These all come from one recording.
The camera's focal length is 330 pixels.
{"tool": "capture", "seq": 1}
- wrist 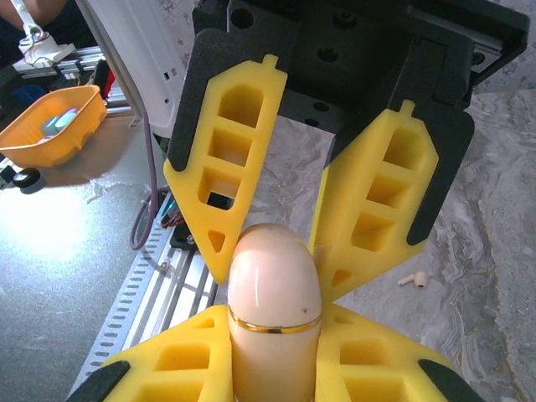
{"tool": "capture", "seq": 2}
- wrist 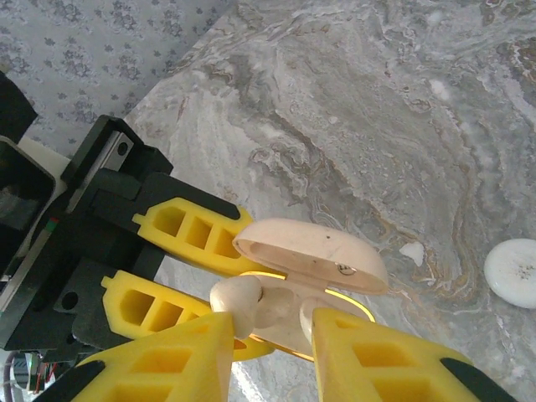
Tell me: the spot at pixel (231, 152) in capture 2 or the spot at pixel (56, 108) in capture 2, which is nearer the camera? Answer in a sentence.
The spot at pixel (231, 152) in capture 2 is closest.
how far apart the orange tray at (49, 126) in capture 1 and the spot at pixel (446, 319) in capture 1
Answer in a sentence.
The distance is about 905 mm.
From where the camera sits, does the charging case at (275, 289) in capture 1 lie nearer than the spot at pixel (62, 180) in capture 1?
Yes.
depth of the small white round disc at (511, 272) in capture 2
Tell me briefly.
230 mm, roughly.
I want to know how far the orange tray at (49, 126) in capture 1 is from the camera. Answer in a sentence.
That's 791 mm.
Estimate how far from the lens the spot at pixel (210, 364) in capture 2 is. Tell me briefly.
About 66 mm from the camera.
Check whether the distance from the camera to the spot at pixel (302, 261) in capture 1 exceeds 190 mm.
No.
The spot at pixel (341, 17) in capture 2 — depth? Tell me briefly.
Close to 456 mm.
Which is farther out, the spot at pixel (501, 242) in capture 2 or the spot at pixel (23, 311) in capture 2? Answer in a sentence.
The spot at pixel (501, 242) in capture 2 sits farther back.
